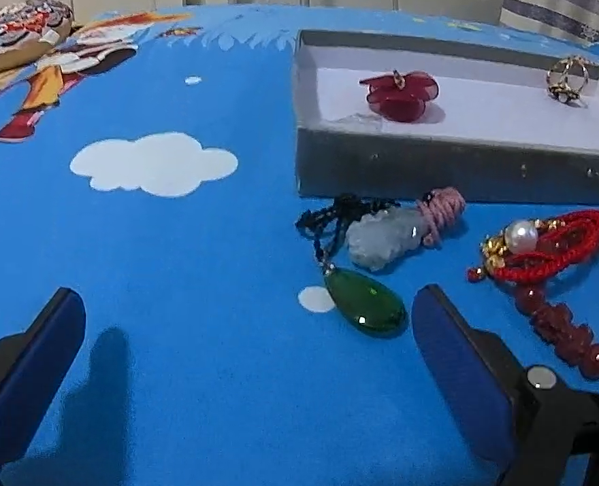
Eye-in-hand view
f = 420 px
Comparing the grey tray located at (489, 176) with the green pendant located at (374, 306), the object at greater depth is the grey tray.
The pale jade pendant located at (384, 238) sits 14.9 centimeters from the camera.
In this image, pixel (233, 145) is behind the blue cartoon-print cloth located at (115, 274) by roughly 7.2 centimeters.
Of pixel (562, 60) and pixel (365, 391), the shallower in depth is pixel (365, 391).
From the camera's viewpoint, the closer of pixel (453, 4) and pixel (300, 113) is pixel (300, 113).
